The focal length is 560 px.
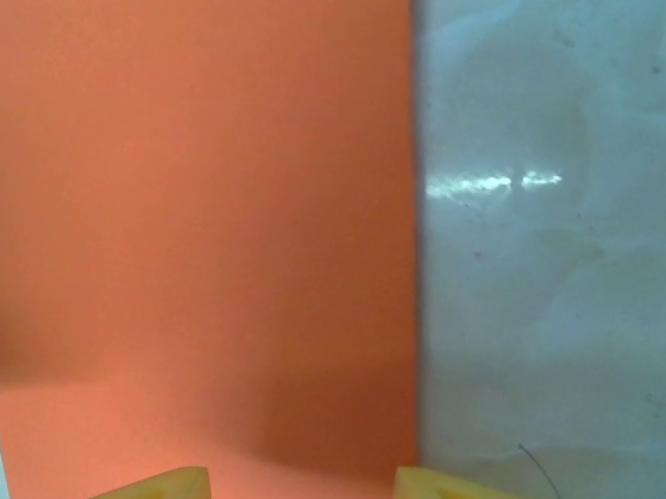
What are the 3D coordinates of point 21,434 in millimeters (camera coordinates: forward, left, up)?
(143, 85, -50)

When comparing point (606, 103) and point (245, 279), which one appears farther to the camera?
point (245, 279)

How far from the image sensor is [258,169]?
0.324ft

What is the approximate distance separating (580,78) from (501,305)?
0.108 ft

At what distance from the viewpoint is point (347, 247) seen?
0.094 meters

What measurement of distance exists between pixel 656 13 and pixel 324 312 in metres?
0.063

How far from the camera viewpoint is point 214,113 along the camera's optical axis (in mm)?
101

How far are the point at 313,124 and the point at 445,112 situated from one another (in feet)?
0.072

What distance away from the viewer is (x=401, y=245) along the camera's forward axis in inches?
3.54

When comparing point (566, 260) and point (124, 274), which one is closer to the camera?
point (566, 260)

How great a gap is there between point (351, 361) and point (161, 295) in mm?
43

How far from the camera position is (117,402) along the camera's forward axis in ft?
0.408

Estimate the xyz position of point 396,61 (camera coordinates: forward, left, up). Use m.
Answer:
(0.086, -0.009, 0.028)

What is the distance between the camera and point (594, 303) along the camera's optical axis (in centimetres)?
8.0

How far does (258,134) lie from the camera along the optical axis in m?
0.098

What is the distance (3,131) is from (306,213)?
0.264 feet

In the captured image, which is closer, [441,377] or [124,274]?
[441,377]

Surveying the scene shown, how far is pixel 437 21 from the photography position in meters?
0.083

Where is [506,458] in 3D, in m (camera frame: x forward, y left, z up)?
(0.088, -0.028, -0.034)

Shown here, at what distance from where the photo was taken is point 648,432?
0.079 metres

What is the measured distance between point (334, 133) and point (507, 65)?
0.091ft
